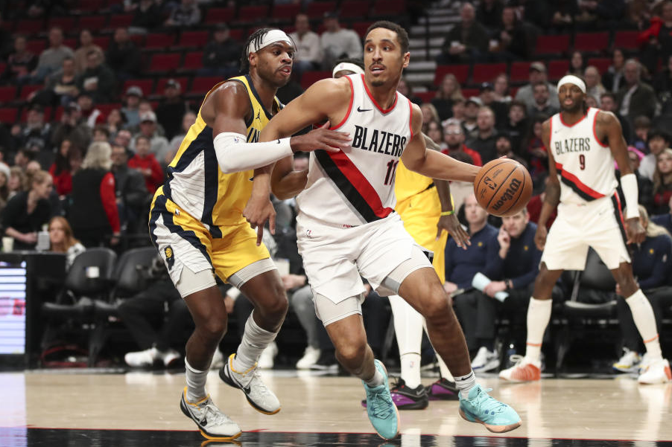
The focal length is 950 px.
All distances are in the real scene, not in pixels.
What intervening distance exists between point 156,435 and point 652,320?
4.10m

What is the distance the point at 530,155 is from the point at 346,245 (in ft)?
21.3

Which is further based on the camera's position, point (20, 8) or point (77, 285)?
point (20, 8)

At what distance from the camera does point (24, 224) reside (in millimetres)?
10916

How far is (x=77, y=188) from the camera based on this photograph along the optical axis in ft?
35.1

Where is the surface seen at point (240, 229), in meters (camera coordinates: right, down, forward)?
(-0.50, 0.03, 5.01)

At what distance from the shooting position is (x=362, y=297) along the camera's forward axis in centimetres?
464

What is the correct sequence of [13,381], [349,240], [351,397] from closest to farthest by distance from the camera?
[349,240], [351,397], [13,381]

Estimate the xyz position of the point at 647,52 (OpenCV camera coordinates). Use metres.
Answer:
(3.89, -2.14, 11.90)

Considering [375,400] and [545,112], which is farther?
[545,112]

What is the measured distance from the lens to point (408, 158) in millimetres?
4695

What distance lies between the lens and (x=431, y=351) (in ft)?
26.9

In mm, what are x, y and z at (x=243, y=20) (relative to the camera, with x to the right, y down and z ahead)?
(-1613, -3537, 16567)

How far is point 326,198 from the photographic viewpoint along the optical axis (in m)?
4.50

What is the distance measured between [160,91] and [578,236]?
9864 mm

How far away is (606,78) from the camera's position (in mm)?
11737

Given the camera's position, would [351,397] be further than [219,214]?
Yes

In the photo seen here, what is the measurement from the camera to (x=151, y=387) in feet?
24.4

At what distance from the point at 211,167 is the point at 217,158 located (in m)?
0.48

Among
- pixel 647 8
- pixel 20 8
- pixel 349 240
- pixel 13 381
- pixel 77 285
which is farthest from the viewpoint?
pixel 20 8

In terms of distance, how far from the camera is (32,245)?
10816mm

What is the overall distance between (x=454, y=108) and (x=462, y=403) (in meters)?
7.38

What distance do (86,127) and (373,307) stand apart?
20.2 ft
